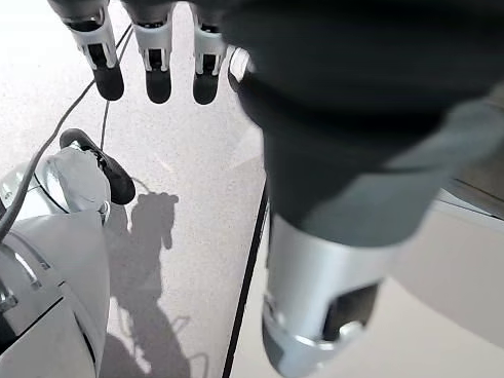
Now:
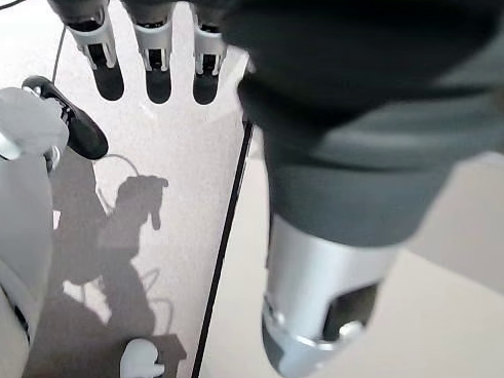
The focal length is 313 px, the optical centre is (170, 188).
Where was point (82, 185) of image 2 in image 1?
[109, 228]
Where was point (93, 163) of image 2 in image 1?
[120, 207]
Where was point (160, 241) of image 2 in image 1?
[182, 283]
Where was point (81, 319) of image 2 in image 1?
[102, 362]
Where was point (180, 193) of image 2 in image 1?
[202, 236]
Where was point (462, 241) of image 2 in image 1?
[492, 310]
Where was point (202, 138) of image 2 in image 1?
[224, 183]
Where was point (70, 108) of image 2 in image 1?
[102, 158]
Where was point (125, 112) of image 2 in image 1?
[152, 159]
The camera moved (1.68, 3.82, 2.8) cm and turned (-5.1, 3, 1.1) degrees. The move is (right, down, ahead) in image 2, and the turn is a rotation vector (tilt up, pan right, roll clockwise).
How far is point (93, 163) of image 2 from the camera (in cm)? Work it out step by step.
In image 1: (120, 207)
Lens distortion: small
With the camera's turn undone = (120, 207) rotated by (5.1, -3, -1.1) degrees = (103, 180)
Shift in y = 180 - 163 = 17 px
Pixels from centre = 180 - 188 = -8 px
Depth = (focal length * move down - pixels from centre * move ahead) / shift = (313 * 3.82 - (-8) * 2.8) / 17 = (1195.66 - (-22.4)) / 17 = 1218.06 / 17 = 71.7 cm
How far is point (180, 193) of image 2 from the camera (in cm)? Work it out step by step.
In image 1: (202, 236)
Lens distortion: small
With the camera's turn undone = (202, 236) rotated by (5.1, -3, -1.1) degrees = (186, 207)
Shift in y = 207 - 193 = 14 px
Pixels from centre = 207 - 188 = 19 px
Depth = (focal length * move down - pixels from centre * move ahead) / shift = (313 * 3.82 - 19 * 2.8) / 14 = (1195.66 - 53.2) / 14 = 1142.46 / 14 = 81.6 cm
